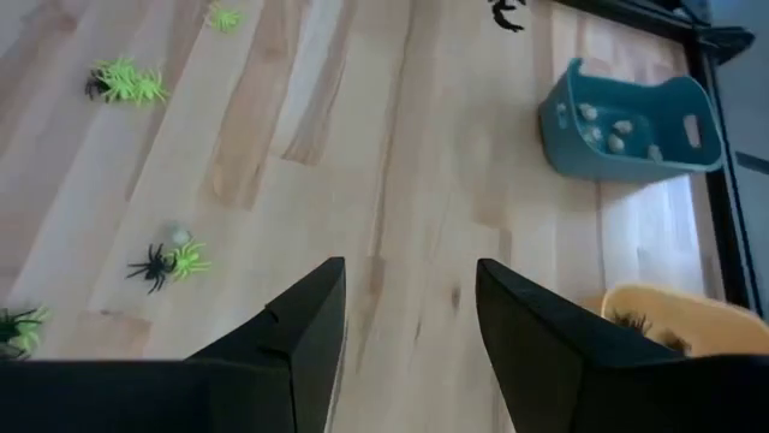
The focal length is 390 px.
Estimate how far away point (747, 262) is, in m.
0.375
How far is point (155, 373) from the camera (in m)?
0.034
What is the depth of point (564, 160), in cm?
35.6
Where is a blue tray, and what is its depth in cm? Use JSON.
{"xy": [631, 118], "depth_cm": 41.3}
